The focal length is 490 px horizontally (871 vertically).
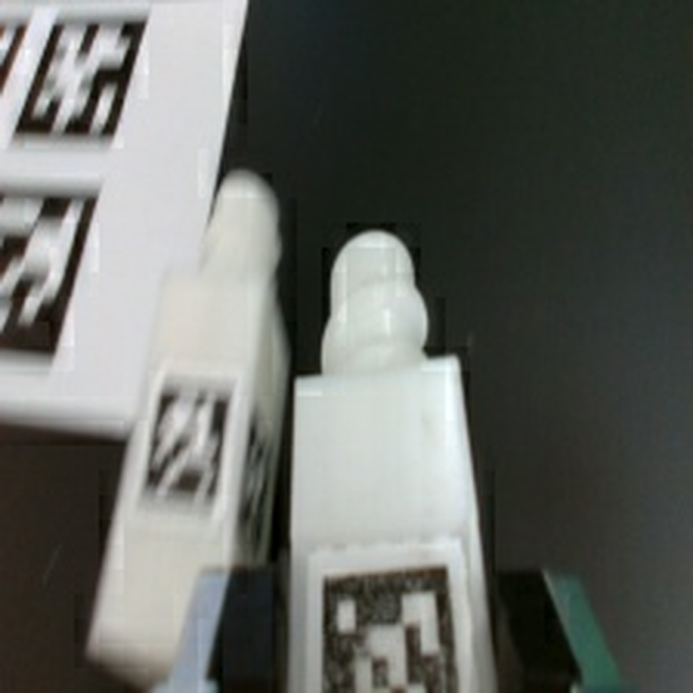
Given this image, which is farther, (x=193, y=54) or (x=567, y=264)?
(x=193, y=54)

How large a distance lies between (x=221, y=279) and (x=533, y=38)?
134 mm

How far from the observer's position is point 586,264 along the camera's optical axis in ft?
0.52

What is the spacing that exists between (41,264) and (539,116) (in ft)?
0.60

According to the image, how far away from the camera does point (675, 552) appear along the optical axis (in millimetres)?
131

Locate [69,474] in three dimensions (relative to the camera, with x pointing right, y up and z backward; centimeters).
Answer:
(-8.7, -2.3, -15.2)

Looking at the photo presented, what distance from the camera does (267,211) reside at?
150 mm

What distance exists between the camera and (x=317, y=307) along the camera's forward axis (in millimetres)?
162

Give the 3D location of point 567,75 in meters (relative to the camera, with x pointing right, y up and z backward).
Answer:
(0.081, 0.056, -0.183)

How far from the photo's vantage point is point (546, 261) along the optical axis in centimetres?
16.0

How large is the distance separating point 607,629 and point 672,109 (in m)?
0.11

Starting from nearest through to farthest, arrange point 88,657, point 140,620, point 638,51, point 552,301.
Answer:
point 140,620 < point 88,657 < point 552,301 < point 638,51

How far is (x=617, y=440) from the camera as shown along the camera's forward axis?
0.463ft

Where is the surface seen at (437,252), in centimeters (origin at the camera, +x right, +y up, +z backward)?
(2.9, 1.7, -16.5)

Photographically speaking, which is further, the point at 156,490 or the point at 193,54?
the point at 193,54

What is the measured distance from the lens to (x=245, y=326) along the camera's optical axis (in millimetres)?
125

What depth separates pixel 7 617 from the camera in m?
0.14

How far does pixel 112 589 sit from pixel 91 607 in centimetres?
3.9

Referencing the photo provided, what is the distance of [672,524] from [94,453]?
0.17 m

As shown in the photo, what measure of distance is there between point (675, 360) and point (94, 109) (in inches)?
8.43

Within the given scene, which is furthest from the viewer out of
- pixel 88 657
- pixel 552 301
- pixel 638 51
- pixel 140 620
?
pixel 638 51

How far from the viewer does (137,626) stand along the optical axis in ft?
0.34
